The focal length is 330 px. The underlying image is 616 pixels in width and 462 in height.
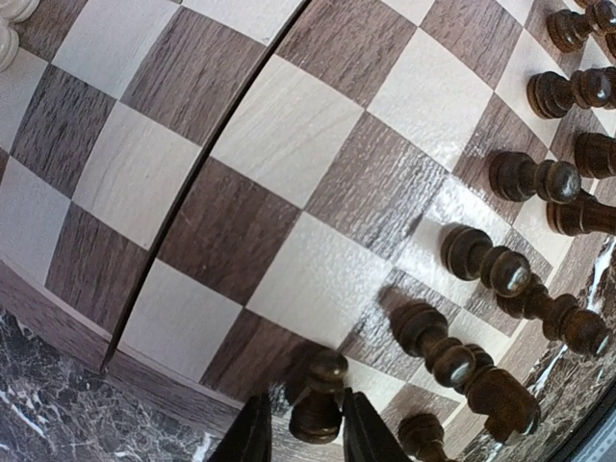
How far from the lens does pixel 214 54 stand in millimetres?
73

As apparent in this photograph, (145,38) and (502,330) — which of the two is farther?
(502,330)

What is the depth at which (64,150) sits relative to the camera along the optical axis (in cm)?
7.4

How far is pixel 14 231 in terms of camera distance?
0.252ft

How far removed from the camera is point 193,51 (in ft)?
0.239

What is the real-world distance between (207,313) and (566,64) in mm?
148

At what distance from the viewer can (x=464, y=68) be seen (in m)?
0.079

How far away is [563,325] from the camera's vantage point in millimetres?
67

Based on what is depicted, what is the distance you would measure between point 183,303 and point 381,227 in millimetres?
58

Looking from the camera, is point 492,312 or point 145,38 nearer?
point 145,38

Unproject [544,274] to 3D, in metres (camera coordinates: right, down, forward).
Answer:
(0.089, 0.015, 0.096)

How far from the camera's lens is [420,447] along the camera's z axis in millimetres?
92

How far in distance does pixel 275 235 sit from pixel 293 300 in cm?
1.9

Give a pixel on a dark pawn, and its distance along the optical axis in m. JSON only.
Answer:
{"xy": [318, 386], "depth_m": 0.084}

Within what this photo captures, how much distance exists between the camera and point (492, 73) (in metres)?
0.080

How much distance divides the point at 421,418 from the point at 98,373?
0.369 feet

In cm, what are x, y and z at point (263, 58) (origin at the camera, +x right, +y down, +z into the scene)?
(-0.9, -4.4, 7.5)
